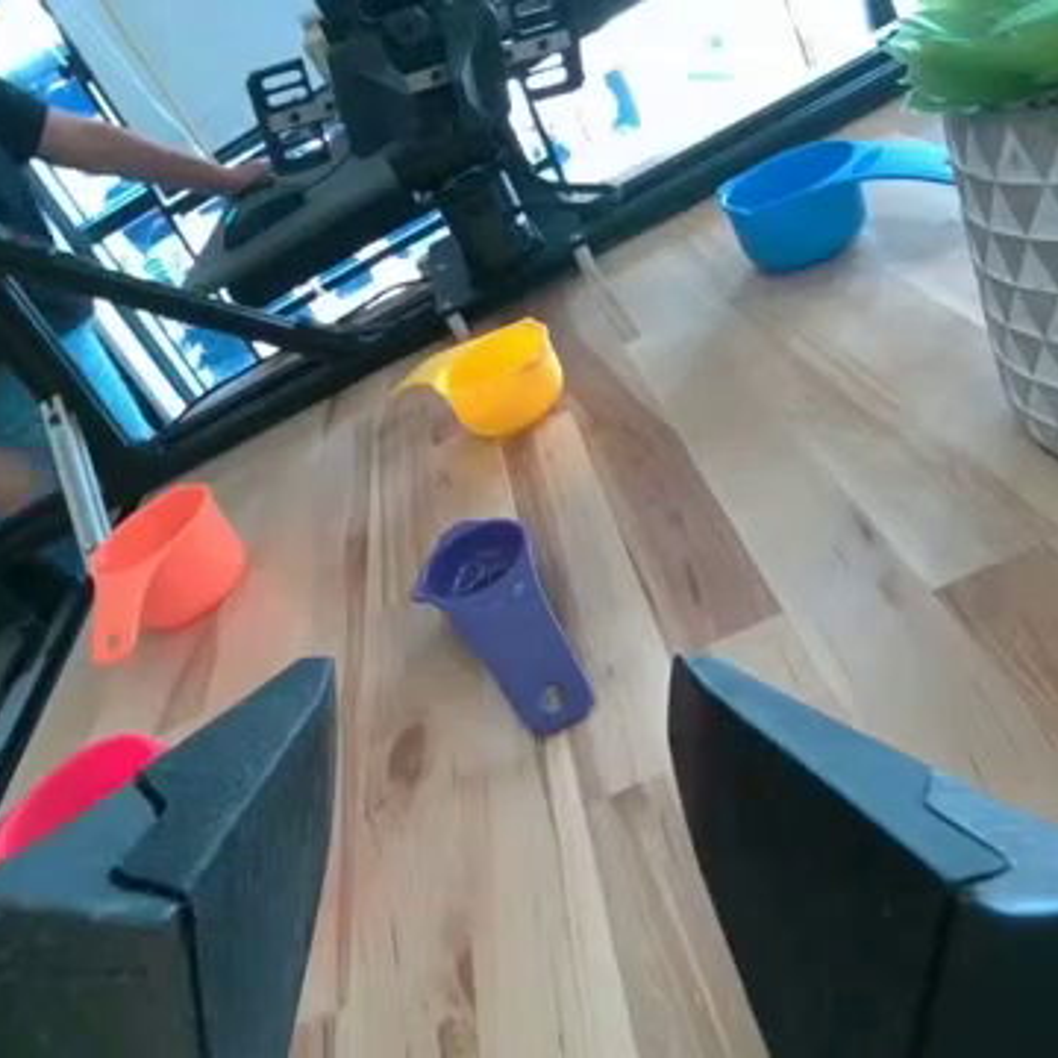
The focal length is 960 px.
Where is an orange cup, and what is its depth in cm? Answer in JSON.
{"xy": [166, 562], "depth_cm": 55.4}
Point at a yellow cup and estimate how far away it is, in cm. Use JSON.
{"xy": [495, 386], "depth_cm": 53.5}
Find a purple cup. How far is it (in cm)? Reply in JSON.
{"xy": [480, 583], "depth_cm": 43.8}
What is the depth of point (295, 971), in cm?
8.5
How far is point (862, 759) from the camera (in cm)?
7.8
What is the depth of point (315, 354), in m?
0.761
